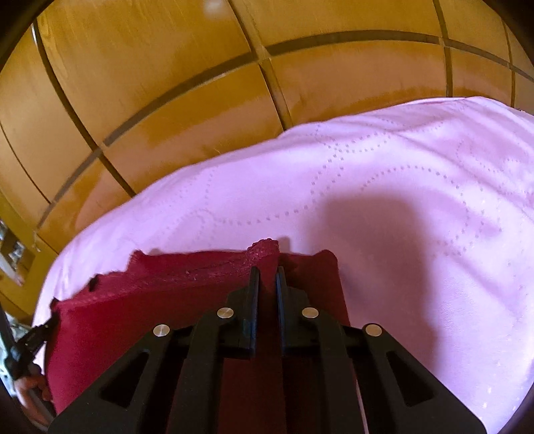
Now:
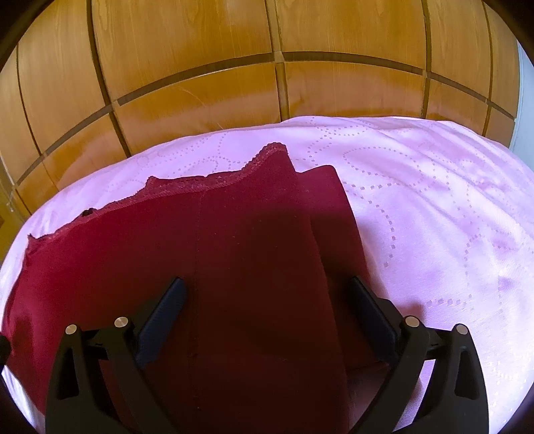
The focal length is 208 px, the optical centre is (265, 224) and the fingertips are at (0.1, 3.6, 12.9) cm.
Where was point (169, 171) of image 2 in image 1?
[159, 230]
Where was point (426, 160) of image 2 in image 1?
[471, 182]
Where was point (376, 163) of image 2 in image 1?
[406, 198]
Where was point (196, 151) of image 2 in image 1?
[184, 199]
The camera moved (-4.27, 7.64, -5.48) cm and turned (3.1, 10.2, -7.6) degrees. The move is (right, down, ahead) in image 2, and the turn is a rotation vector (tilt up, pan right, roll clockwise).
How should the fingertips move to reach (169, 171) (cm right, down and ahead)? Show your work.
In image 1: (159, 230)
Lens distortion: noticeable, but triangulation still works here
With the camera's turn undone = (159, 230) rotated by (-3.1, -10.2, 7.6) degrees = (106, 224)
Disparity in x = 106 - 169 = -63 px
Pixels from centre = 106 - 265 = -159 px
Depth = (focal length · move right - pixels from centre · move ahead) / disparity = (208 · (-4.27) - (-159) · (-5.48)) / (-63) = (-888.16 - 871.32) / (-63) = -1759.48 / (-63) = 27.9 cm
Right of the camera ≈ -14.3 cm
Down from the camera ≈ -7.9 cm
Offset = (right, down, depth) - fingertips = (-14.3, -7.9, 27.9) - (0.1, 3.6, 12.9) = (-14.4, -11.5, 15.0) cm
If I closed now, would that point be between the fingertips? no
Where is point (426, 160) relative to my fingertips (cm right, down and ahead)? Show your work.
In image 1: (471, 182)
Lens distortion: too large to triangulate
Estimated depth ≈ 20.0 cm
Right of the camera ≈ 20.8 cm
Down from the camera ≈ -8.3 cm
Offset = (right, down, depth) - fingertips = (20.8, -8.3, 20.0) - (0.1, 3.6, 12.9) = (20.7, -11.9, 7.1) cm
If I closed now, would that point be between the fingertips? no
